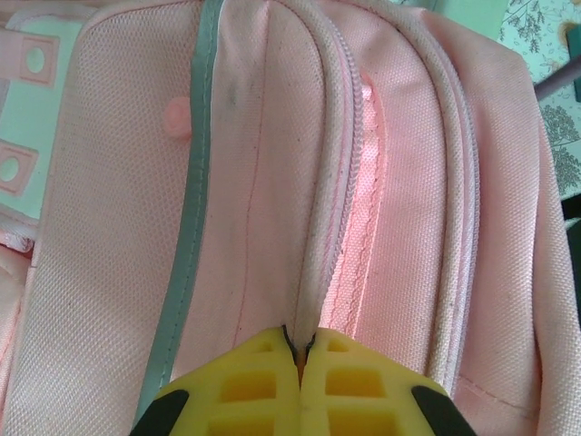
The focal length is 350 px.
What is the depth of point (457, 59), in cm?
13.3
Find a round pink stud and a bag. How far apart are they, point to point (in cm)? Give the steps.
Round pink stud: at (176, 115), depth ≈ 11.4 cm
Bag: at (356, 113), depth ≈ 9.5 cm
Offset across the image ≈ 5.5 cm
Depth offset = 11.4 − 9.5 = 1.9 cm
Distance = √(offset across the image² + depth offset²) = √(5.5² + 1.9²) = 5.8 cm
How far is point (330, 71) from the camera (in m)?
0.093
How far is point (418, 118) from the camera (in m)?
0.122
